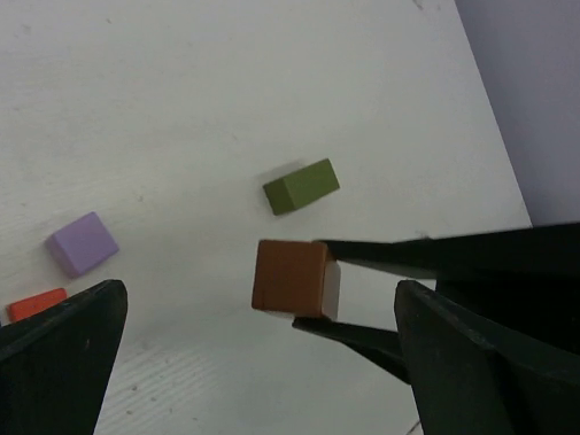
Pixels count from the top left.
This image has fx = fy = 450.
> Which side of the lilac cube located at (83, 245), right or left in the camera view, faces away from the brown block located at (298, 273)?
left
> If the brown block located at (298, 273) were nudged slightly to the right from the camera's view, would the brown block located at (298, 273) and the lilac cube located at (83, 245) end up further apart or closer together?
further apart
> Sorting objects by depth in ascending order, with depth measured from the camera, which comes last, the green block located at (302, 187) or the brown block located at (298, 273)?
the green block
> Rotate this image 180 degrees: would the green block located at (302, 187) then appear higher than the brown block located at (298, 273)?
no
